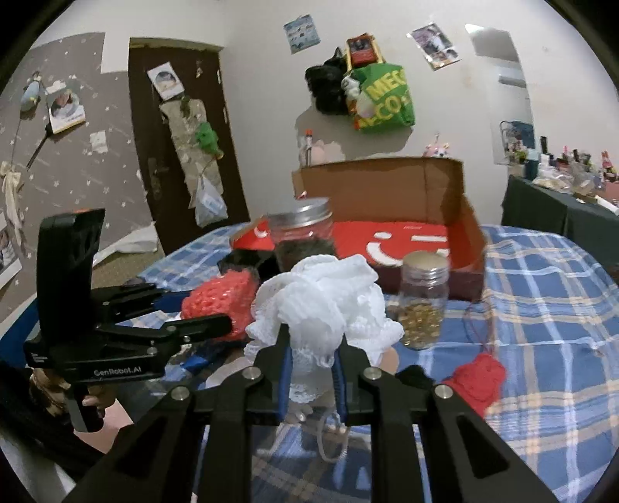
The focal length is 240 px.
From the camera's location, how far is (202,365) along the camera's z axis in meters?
0.203

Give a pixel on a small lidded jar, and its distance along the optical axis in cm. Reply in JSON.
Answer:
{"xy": [424, 302], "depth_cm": 17.2}

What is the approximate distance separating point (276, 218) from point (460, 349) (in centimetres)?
19.5

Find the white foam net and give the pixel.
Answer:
[321, 302]

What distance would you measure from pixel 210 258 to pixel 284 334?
1.437 ft

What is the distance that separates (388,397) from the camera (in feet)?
0.205

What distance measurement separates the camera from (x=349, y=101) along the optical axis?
97.3 cm

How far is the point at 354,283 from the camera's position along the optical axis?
0.378 ft

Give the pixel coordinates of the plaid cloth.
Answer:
[541,289]

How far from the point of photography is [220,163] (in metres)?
1.502

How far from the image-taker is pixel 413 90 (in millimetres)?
916

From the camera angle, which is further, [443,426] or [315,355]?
[315,355]

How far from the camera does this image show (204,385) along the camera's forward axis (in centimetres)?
18.9

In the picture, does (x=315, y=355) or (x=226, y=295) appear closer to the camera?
(x=315, y=355)

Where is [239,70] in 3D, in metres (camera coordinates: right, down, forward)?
(-0.525, -1.465, 1.239)

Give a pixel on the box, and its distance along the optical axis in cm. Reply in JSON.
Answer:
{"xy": [387, 182], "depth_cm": 44.2}

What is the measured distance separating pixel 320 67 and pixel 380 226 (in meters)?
1.016

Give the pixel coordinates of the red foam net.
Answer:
[220, 302]

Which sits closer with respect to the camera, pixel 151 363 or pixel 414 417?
pixel 414 417

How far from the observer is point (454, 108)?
2.844ft

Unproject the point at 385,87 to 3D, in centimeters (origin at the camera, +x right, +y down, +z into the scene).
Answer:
(36.4, -88.0, 86.0)

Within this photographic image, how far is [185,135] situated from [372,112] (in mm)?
1115
